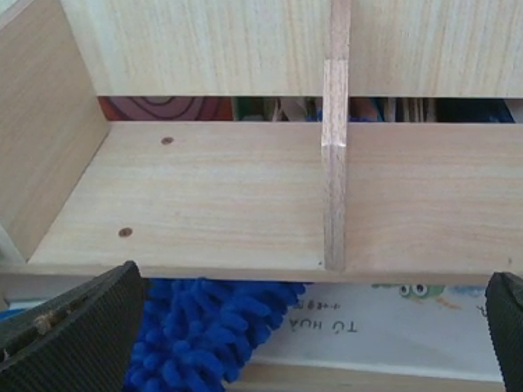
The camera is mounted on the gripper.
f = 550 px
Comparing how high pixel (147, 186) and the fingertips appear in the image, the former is higher.
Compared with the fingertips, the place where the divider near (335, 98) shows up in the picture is higher.
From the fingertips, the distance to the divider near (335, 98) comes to 12.7 cm.
